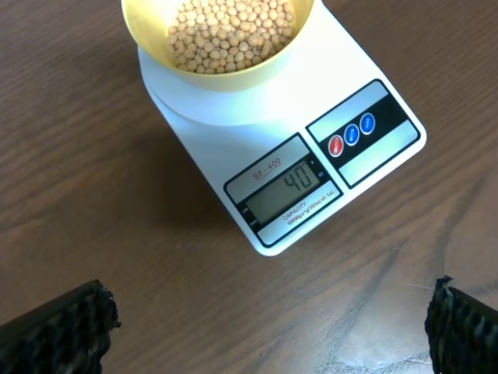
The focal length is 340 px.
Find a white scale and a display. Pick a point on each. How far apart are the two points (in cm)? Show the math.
White scale: at (293, 141), depth ≈ 24.3 cm
Display: at (297, 182), depth ≈ 24.1 cm
Offset across the image ≈ 2.9 cm
Depth offset = 24.3 - 24.1 = 0.2 cm
Distance = sqrt(offset across the image^2 + depth offset^2) = sqrt(2.9^2 + 0.2^2) = 2.9 cm
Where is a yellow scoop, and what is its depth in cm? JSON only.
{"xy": [149, 15], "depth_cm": 21.3}
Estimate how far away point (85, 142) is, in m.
0.274
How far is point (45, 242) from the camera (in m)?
0.259
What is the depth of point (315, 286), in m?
0.243
